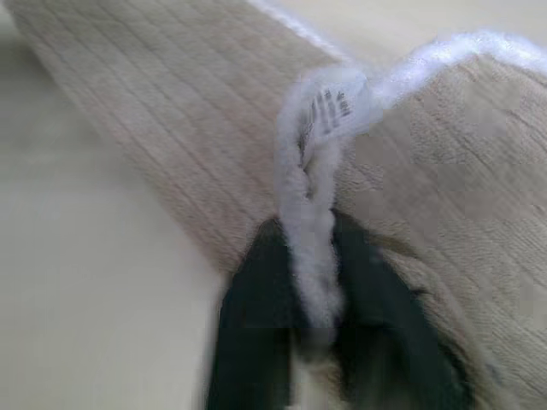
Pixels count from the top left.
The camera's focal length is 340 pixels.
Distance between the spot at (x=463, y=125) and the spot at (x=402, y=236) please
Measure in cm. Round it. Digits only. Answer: 4
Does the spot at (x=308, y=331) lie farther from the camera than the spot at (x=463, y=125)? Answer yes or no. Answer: no
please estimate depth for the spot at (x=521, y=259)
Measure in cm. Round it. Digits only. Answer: 9
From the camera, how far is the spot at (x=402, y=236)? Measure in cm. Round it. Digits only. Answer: 9
